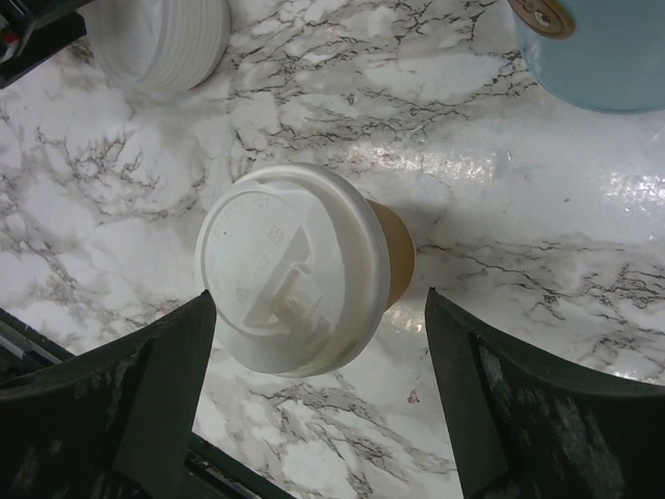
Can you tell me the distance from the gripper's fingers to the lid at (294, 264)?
About 0.017 metres

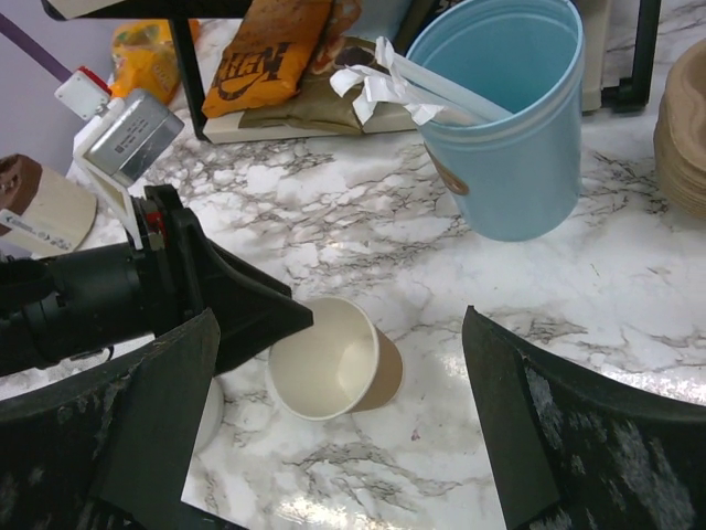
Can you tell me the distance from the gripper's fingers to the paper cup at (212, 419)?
About 0.323 metres

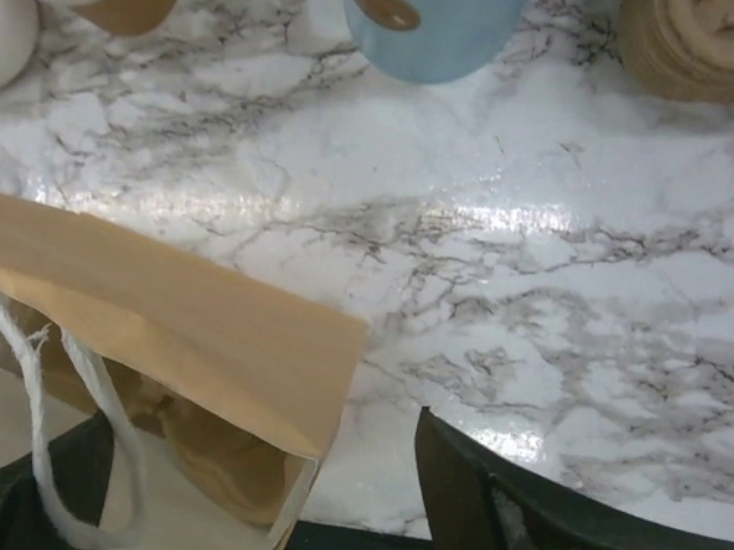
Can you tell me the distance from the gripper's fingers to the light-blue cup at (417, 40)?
About 0.237 metres

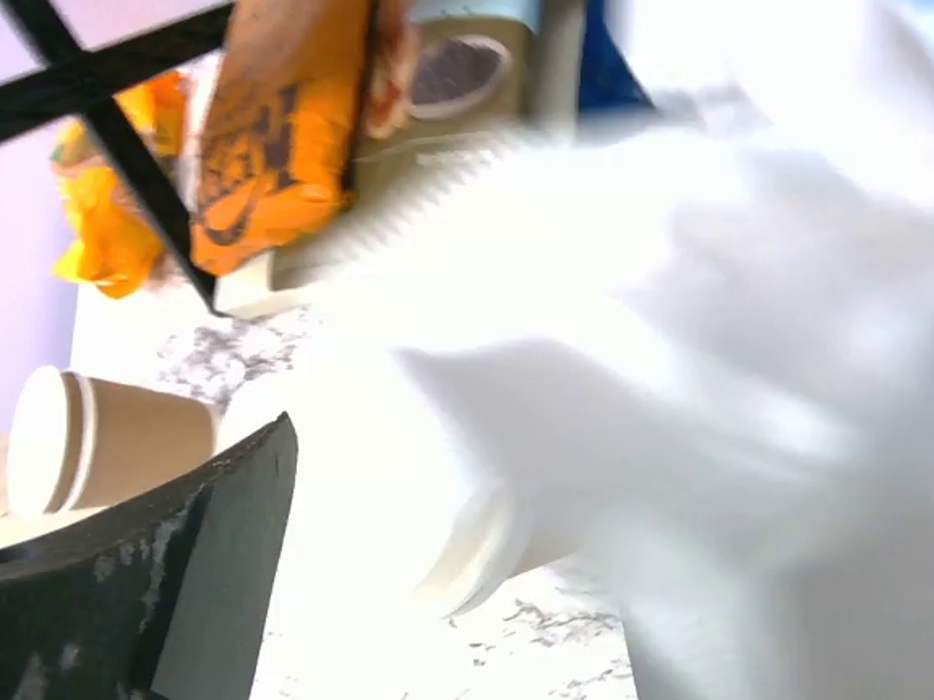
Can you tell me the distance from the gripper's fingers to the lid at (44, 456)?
About 0.316 metres

